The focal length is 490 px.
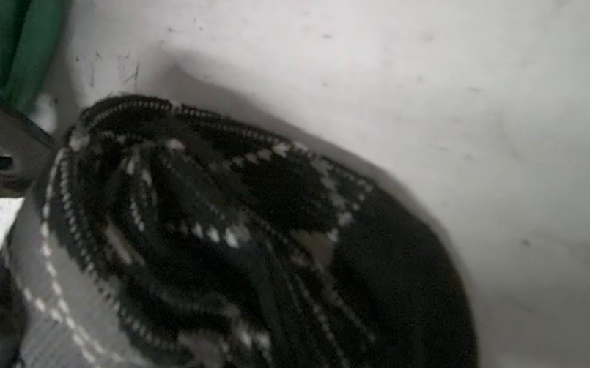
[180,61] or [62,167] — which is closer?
[62,167]

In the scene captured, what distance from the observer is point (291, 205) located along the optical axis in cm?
9.2

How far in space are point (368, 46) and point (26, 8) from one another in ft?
0.299

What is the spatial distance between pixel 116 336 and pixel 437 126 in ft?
0.205

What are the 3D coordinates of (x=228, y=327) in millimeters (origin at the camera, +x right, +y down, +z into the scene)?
(-11, 21, 83)

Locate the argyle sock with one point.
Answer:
(236,279)

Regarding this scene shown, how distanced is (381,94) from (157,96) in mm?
51

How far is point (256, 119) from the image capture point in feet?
0.330

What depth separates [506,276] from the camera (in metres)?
0.089

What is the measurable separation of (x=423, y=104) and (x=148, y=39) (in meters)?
0.063

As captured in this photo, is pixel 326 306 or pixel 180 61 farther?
pixel 180 61

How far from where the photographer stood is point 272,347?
80mm

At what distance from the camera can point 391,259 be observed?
0.088 metres

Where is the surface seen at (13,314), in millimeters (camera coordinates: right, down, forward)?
(-52, 23, 88)

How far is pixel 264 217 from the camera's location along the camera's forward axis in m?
0.092

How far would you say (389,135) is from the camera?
92 millimetres

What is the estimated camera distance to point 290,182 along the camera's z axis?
0.306 feet
